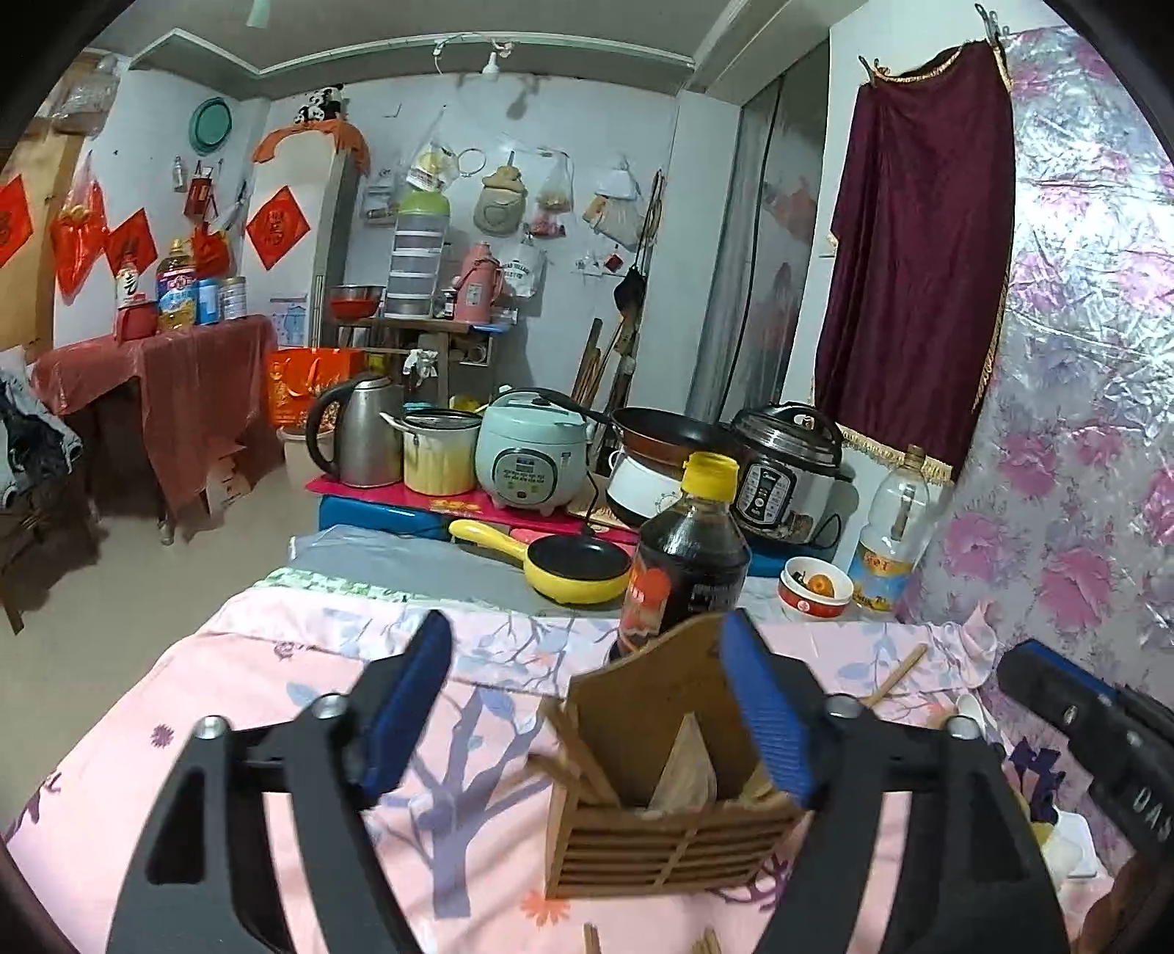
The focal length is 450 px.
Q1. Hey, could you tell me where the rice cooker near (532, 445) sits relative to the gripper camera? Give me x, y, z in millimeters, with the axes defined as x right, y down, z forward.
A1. (-100, -95, 785)

